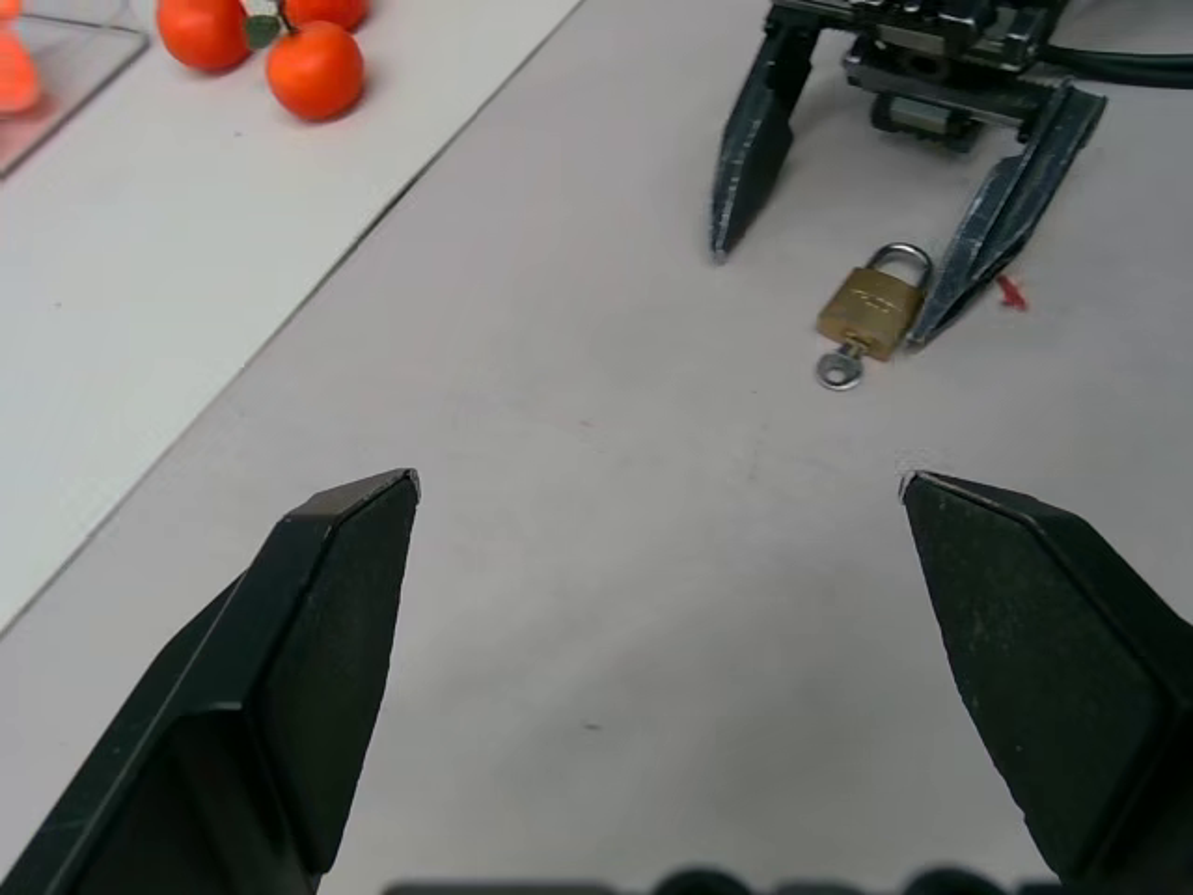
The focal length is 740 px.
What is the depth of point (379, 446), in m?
0.229
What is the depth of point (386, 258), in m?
0.272
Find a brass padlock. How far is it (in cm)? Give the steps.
Location: (871, 312)
Endpoints: (838, 291), (901, 338)
Apparent size = sqrt((901 - 838)^2 + (338 - 291)^2) = 79 px
Real size ≈ 2.3 cm
Depth = focal length * real size / apparent size = 740 * 2.3 / 79 = 21.5 cm
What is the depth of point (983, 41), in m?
0.195
